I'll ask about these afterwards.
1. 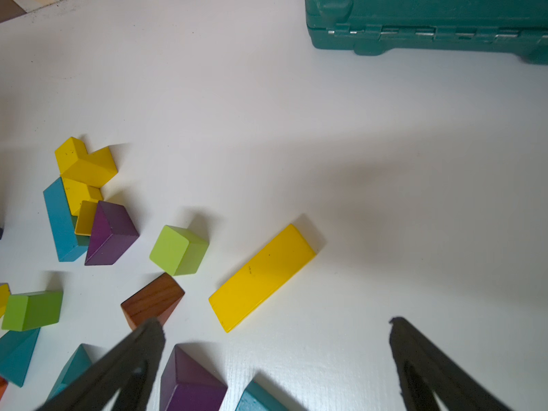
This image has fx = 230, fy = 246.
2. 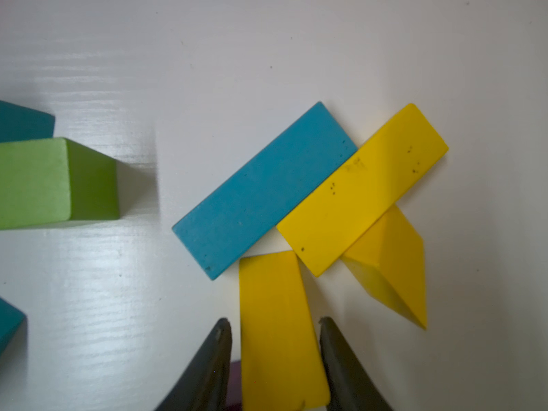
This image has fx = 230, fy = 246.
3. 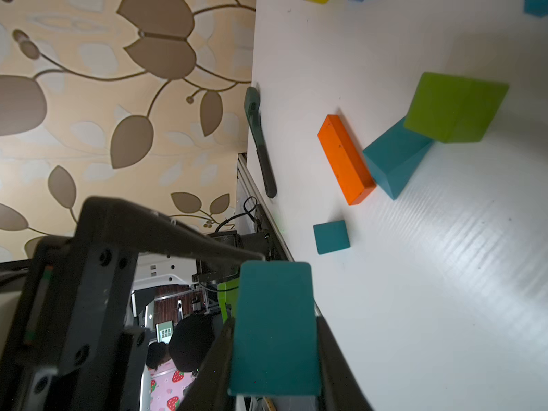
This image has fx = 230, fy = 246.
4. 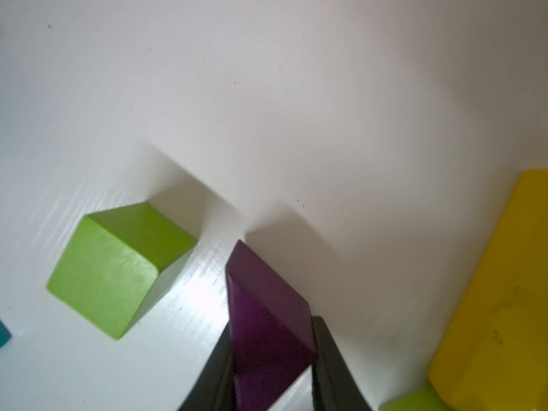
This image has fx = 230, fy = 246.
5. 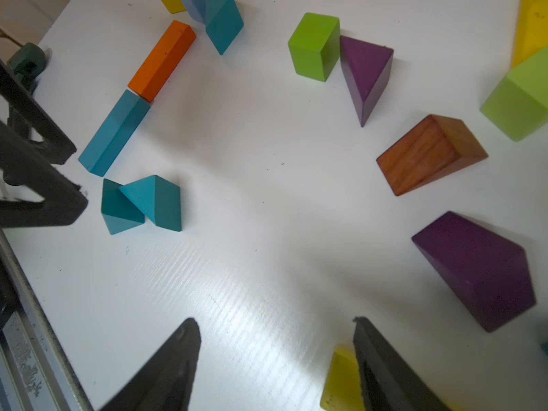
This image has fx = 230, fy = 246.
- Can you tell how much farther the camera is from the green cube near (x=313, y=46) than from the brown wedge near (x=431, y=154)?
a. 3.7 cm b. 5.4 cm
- a. 3.7 cm
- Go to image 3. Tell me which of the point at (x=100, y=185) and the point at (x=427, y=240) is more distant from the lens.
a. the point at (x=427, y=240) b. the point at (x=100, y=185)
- b. the point at (x=100, y=185)
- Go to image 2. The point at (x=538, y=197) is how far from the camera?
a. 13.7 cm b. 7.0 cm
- a. 13.7 cm
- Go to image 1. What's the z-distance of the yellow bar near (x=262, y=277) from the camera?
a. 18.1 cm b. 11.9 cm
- a. 18.1 cm
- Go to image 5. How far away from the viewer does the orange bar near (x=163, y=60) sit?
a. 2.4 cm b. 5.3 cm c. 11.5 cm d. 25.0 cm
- d. 25.0 cm
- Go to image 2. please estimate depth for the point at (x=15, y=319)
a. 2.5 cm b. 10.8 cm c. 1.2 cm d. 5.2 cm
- b. 10.8 cm
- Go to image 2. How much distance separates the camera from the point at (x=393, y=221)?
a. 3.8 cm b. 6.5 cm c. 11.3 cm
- c. 11.3 cm
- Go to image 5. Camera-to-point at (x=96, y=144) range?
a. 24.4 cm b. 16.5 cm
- a. 24.4 cm
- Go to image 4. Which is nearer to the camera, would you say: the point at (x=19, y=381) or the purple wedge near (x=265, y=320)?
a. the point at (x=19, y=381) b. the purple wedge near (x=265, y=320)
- b. the purple wedge near (x=265, y=320)
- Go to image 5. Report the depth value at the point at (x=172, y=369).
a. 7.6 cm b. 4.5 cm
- a. 7.6 cm
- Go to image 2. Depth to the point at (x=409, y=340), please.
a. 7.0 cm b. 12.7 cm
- b. 12.7 cm
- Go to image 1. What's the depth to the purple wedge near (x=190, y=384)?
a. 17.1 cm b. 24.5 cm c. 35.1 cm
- a. 17.1 cm
